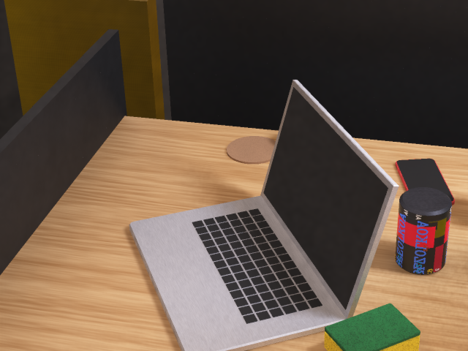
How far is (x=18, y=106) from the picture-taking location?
363.5 cm

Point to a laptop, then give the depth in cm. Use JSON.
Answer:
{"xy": [274, 242], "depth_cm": 139.7}

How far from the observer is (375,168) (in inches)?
46.96

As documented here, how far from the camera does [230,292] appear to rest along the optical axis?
1.294 metres

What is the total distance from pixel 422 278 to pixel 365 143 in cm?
41.0

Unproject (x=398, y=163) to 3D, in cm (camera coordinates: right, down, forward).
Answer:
(28.8, -2.1, 160.0)

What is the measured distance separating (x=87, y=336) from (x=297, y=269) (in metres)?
0.318

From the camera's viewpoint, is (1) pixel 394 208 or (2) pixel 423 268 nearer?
(2) pixel 423 268

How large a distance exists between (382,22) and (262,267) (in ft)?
2.555

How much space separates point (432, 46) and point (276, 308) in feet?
2.867

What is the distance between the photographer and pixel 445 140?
201.7 centimetres

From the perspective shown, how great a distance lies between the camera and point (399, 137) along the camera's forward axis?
2042 mm

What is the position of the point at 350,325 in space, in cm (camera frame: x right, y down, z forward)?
(15.2, 19.5, 119.4)

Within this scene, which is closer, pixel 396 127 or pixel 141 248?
pixel 141 248

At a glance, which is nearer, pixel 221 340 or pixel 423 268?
pixel 221 340

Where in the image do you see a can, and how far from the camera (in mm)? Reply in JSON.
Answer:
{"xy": [423, 230], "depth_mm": 1295}

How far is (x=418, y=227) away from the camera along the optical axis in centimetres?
129.4

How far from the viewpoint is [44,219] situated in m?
1.493

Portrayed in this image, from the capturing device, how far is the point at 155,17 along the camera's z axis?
244.2 cm
